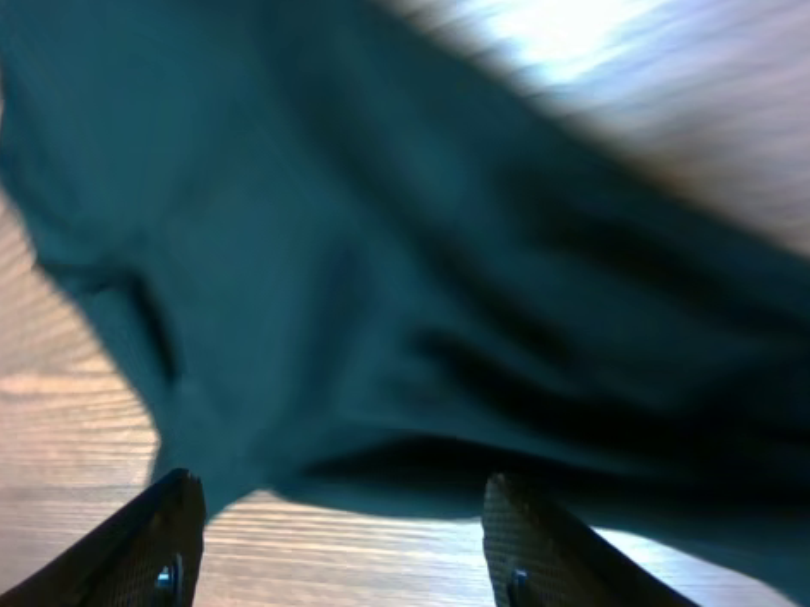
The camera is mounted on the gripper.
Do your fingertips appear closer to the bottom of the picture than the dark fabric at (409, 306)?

Yes.

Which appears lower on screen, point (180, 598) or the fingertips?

Point (180, 598).

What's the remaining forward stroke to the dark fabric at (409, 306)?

10.7 centimetres.

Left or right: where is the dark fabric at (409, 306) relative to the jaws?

Right.

